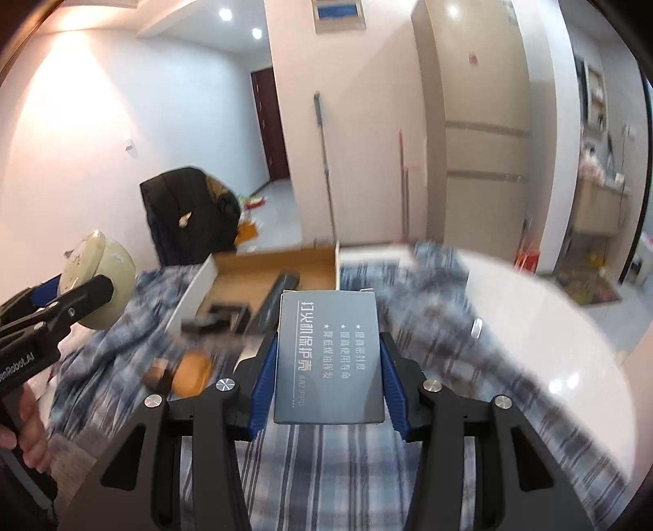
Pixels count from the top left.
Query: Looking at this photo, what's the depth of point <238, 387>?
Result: Its depth is about 0.074 m.
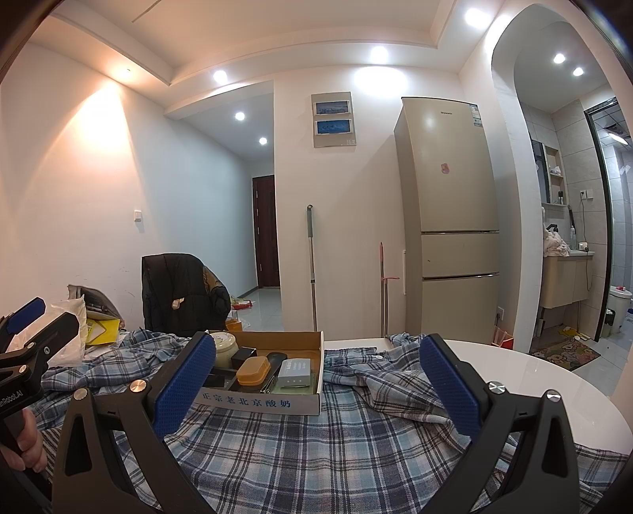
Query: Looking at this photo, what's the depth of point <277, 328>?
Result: Its depth is about 2.568 m.
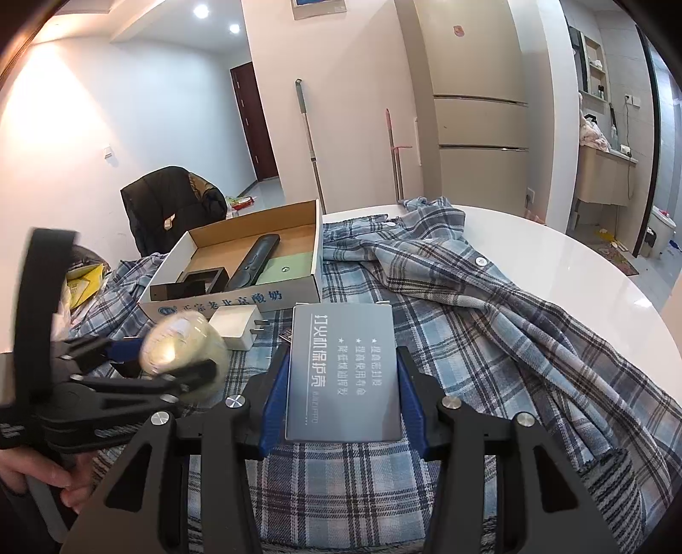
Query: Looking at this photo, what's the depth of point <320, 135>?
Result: Its depth is about 1.465 m.
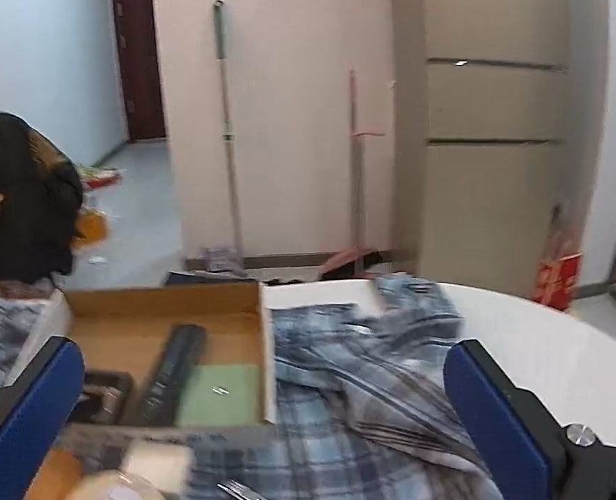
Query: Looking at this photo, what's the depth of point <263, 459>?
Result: Its depth is about 0.319 m.
